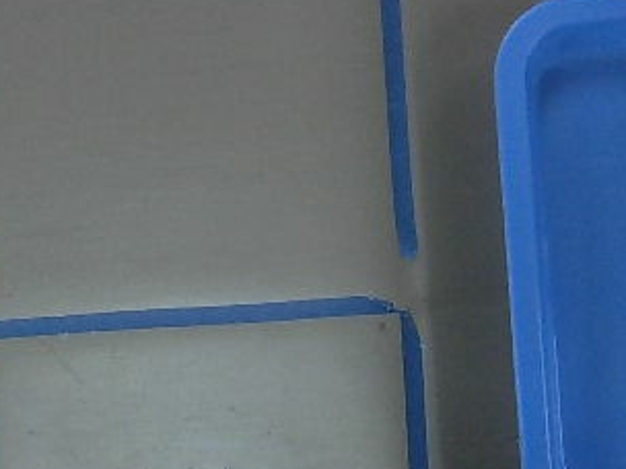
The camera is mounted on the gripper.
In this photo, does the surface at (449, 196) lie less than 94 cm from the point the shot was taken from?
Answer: Yes.
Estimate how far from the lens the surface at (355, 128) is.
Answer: 50.9 cm.
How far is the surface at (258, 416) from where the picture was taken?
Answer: 50.3 cm.
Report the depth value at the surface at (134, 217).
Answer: 51.3 cm.
